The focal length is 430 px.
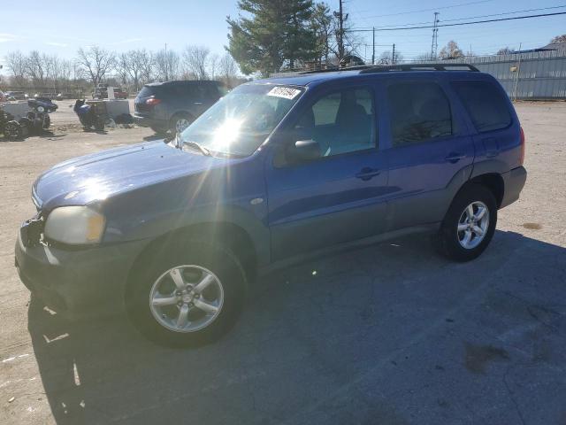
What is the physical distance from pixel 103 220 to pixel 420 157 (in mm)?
2615

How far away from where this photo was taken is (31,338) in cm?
310

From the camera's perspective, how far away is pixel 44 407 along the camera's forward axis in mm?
2457

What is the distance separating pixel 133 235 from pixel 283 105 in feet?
5.04

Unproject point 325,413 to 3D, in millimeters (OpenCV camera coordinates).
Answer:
(236, 1125, 2400)

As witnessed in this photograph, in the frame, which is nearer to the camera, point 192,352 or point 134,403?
point 134,403

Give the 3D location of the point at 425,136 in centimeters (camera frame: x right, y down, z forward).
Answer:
(127, -67, 381)

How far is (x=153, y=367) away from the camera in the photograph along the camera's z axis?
2.79m

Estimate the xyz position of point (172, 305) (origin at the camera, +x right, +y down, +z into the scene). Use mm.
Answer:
(-757, 641, 2938)

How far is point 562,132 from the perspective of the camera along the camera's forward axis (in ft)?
45.1

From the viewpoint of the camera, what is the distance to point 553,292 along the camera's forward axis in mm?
3682

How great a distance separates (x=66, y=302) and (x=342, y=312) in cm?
200

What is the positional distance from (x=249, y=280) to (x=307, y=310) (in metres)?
0.59

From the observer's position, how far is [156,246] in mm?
2744

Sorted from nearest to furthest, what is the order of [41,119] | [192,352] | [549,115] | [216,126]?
1. [192,352]
2. [216,126]
3. [41,119]
4. [549,115]

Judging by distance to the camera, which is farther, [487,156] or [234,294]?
[487,156]

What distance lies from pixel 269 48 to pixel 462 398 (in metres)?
42.9

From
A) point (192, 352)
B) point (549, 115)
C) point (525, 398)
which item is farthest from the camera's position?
point (549, 115)

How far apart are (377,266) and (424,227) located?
609mm

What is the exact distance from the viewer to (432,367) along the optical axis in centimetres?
276

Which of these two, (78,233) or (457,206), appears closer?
(78,233)

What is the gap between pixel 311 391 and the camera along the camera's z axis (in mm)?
2566

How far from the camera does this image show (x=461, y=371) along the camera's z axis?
2719 millimetres
